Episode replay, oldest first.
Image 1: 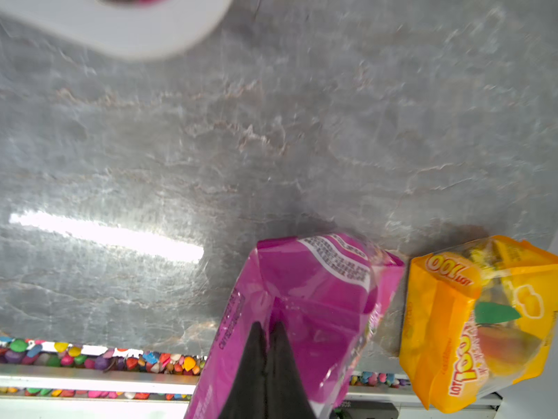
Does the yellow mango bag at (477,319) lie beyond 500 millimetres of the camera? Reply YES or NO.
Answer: NO
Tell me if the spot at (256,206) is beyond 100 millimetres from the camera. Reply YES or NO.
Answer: YES
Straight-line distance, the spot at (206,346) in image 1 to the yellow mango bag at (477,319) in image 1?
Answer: around 268 millimetres
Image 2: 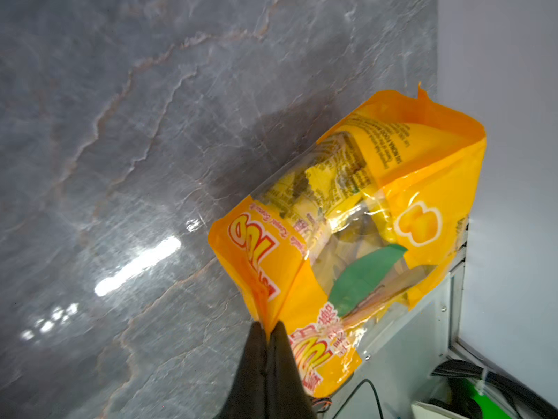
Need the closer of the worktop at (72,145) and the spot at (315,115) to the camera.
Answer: the worktop at (72,145)
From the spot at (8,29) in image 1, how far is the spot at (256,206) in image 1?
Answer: around 189 millimetres
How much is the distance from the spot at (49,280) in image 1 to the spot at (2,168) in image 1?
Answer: around 78 millimetres
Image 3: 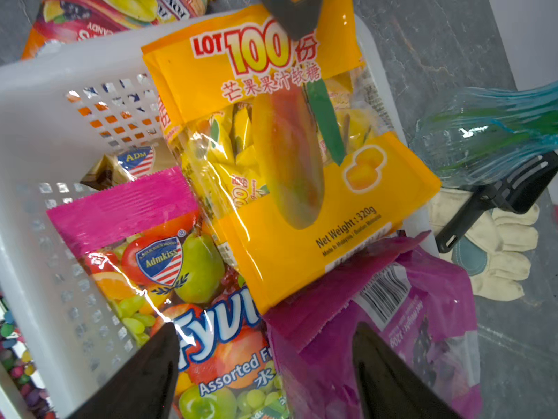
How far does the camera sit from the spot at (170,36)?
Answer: around 111 millimetres
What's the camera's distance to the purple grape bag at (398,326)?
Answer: around 149 millimetres
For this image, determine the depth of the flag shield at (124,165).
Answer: around 164 millimetres
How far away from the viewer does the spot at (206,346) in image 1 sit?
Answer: around 215 millimetres
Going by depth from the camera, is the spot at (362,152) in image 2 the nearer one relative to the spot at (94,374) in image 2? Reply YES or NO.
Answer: YES
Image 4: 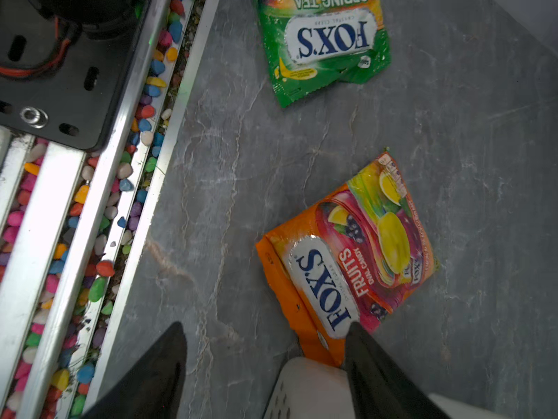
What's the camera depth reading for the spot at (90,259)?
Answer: around 160 millimetres
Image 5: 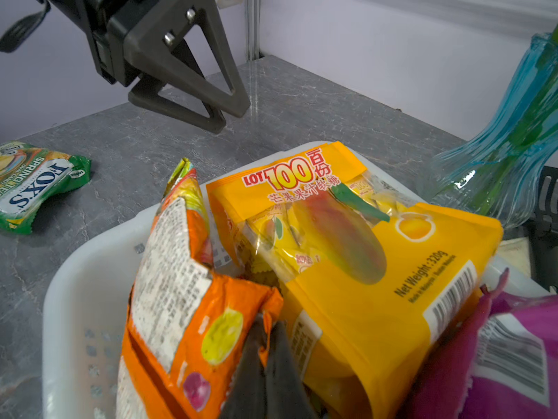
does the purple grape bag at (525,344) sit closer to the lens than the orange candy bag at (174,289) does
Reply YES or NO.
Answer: NO
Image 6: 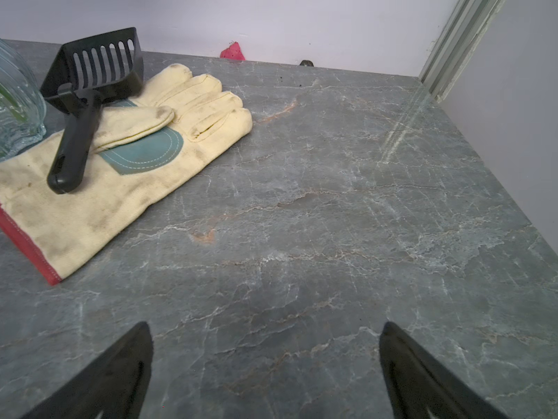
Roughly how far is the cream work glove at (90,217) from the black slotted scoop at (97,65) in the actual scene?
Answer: around 204 millimetres
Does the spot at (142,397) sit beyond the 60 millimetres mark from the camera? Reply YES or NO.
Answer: YES
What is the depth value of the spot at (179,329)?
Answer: around 144 millimetres
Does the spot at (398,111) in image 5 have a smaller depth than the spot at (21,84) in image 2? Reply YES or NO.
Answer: NO
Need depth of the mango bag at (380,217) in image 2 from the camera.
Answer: around 112 millimetres
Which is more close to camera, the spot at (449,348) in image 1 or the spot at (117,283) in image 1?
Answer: the spot at (117,283) in image 1
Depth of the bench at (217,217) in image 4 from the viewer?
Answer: around 186 millimetres
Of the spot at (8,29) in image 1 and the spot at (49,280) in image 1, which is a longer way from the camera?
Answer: the spot at (49,280) in image 1
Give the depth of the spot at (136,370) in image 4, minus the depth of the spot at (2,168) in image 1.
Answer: -73 millimetres
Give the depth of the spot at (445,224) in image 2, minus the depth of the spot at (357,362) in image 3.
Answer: 34 millimetres
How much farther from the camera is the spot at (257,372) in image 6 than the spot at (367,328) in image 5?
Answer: 46 millimetres
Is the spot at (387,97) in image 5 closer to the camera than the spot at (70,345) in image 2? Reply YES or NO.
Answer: NO
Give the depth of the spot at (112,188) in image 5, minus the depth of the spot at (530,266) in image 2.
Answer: 54 millimetres
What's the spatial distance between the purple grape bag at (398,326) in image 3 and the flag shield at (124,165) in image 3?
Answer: around 209 millimetres
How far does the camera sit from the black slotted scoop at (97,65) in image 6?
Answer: around 258 millimetres
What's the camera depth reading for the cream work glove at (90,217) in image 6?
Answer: around 162 millimetres
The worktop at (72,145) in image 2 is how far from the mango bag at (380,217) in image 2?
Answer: around 147 millimetres
